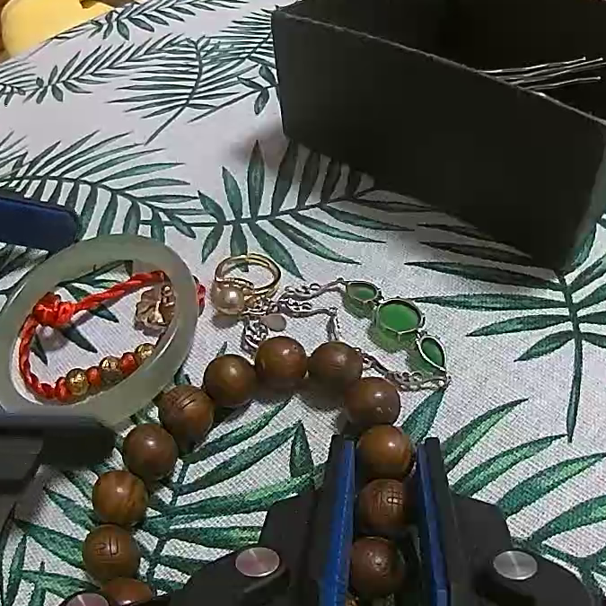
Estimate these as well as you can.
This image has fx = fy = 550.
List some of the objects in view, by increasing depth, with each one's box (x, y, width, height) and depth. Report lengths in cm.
red braided bracelet: [17, 271, 188, 131]; 14.9 cm
green stone silver bracelet: [241, 277, 210, 114]; 15.4 cm
gold pearl ring: [208, 252, 73, 67]; 16.2 cm

